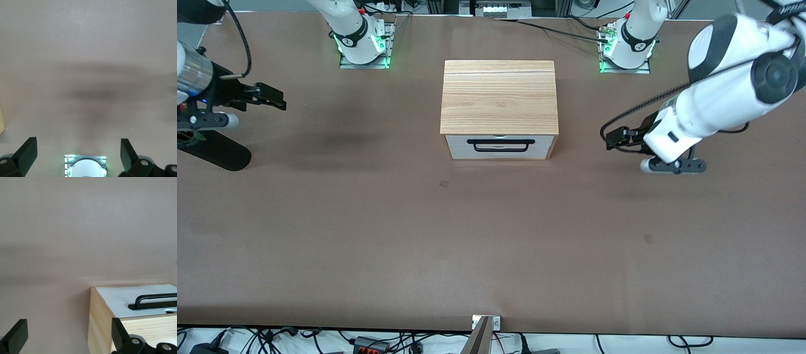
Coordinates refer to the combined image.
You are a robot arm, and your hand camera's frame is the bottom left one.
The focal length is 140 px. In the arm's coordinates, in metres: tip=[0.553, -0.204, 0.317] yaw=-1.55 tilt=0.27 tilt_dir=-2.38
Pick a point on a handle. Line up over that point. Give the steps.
Handle: at (161, 296)
Going straight down, the gripper lands at: (57, 258)
Error right in the image ≈ 0.266 m
Error up in the image ≈ -0.085 m
Image right, in the arm's axes = (cos(yaw), sin(yaw)) = (cos(-1.55), sin(-1.55)) = (0.021, -1.000)
Image up, in the arm's axes = (-sin(yaw), cos(yaw)) = (1.000, 0.021)
Move = error right * image right + error up * image up = 0.266 * (0.021, -1.000) + (-0.085) * (1.000, 0.021) = (-0.079, -0.268) m
Target = tip + move = (0.553, -0.204) + (-0.079, -0.268) = (0.474, -0.472) m
Distance to move = sqrt((-0.079)^2 + (-0.268)^2) = 0.279 m
Lined up to begin with (within 0.02 m)? 0.279 >= 0.02, so no
